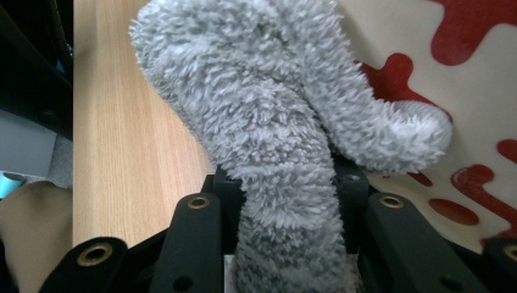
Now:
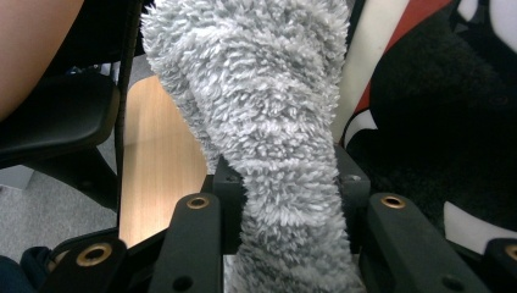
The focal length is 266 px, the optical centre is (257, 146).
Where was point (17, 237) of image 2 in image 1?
hidden
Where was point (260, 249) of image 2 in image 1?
moved
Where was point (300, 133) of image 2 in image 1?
moved
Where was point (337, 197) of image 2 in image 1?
moved
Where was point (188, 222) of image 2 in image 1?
on the gripper
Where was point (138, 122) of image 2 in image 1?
[88, 23]
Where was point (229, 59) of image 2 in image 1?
moved
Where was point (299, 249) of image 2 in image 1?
moved
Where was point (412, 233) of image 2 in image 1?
on the gripper
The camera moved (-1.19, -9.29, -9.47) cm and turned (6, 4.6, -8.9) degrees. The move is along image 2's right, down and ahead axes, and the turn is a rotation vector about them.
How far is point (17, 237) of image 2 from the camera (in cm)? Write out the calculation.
Match in image 1: hidden, so can't triangulate
Estimated depth ≈ 108.5 cm
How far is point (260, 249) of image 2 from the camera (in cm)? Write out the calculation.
Match in image 1: it moved, so can't triangulate
Estimated depth ≈ 7.7 cm
